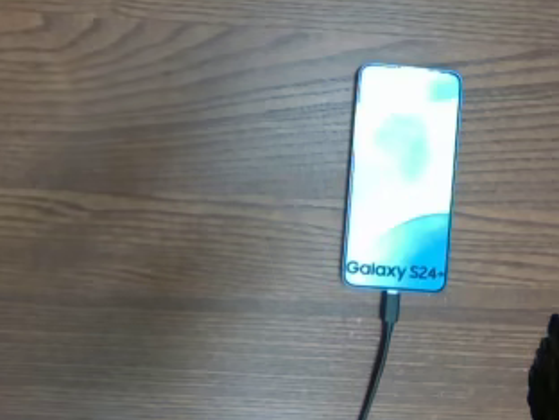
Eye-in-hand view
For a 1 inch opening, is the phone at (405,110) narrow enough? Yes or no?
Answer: No
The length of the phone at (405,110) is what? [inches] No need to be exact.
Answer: Roughly 6 inches.
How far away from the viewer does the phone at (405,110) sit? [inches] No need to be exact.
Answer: 16 inches from the camera.
